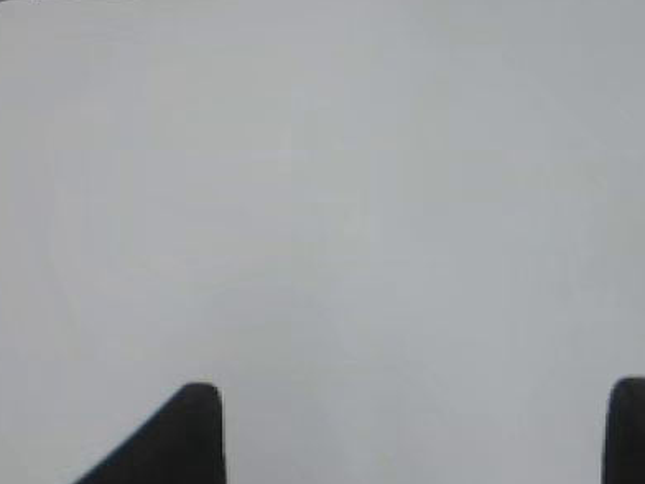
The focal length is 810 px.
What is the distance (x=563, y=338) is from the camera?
42.8 cm

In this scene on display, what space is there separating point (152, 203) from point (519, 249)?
0.234 metres

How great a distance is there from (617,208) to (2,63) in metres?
0.476

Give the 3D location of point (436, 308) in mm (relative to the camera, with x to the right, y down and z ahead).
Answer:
(64, 37, 449)

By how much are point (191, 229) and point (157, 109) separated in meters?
0.131

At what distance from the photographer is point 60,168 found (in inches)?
22.06

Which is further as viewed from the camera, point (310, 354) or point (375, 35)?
point (375, 35)

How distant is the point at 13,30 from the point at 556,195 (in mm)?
463

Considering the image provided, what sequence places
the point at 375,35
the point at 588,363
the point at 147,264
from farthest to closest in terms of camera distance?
the point at 375,35
the point at 147,264
the point at 588,363

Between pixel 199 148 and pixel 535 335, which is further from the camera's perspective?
pixel 199 148

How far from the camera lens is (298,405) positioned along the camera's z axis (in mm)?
416

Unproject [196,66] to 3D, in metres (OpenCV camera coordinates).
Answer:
(-0.097, -0.136, 0.632)

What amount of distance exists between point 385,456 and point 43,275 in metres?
0.233

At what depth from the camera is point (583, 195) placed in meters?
0.501

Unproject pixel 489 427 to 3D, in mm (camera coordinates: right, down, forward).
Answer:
(82, 91, 397)

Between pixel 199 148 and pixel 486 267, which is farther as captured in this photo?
pixel 199 148

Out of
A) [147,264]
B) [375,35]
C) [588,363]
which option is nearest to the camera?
[588,363]

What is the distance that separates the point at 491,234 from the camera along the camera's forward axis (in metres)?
0.485

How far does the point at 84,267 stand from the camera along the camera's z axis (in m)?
0.495

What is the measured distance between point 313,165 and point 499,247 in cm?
14.0

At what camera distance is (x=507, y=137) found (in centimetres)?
54.6

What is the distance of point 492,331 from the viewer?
0.436 m

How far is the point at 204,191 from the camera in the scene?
53.2 cm
